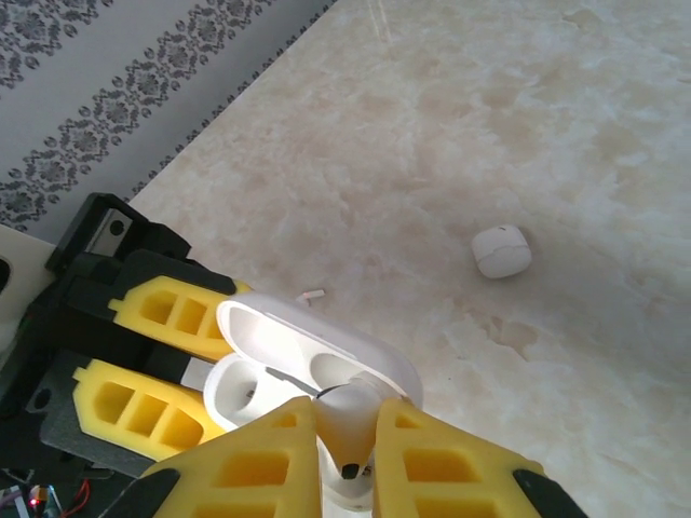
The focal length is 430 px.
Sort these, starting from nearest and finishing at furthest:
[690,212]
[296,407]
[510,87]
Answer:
[296,407] → [690,212] → [510,87]

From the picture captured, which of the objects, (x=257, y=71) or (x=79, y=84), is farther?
(x=257, y=71)

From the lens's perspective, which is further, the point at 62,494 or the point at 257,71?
the point at 257,71

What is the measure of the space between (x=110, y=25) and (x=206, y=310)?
57.9 centimetres

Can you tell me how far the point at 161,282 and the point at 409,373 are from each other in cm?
8.6

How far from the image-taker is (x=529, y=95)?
463mm

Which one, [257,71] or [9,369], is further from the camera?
[257,71]

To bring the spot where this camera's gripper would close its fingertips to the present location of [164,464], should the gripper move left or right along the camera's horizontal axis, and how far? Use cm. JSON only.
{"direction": "left", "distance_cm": 2.9}

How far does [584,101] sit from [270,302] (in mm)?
460

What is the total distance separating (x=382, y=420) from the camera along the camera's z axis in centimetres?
8.0

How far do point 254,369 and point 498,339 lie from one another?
0.921 ft

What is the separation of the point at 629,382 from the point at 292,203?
36.8cm

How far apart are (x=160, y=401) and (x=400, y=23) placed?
622mm

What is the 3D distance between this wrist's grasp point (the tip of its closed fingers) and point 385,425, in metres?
0.018

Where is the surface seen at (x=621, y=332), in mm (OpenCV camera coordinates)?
(214, 54, 326)

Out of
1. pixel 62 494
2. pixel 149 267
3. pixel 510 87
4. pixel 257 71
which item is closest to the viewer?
pixel 149 267

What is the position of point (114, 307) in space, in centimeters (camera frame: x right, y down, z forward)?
(-7.3, 1.4, 13.4)

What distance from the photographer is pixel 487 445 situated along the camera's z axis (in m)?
0.071

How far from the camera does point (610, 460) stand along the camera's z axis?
0.292 m

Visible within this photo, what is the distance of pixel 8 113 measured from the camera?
512 millimetres

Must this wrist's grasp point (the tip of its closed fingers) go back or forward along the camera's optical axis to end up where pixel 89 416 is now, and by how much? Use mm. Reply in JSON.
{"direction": "forward", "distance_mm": 28}

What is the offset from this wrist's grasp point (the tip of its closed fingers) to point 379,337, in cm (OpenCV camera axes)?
(3.0, 3.2, 29.5)

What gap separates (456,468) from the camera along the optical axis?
2.82 inches

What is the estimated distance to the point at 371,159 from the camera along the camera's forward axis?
19.41 inches

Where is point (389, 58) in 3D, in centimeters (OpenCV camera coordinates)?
(5.8, -27.5, 56.8)

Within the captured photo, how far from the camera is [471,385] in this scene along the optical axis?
344mm

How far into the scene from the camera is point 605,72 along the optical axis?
0.445 m
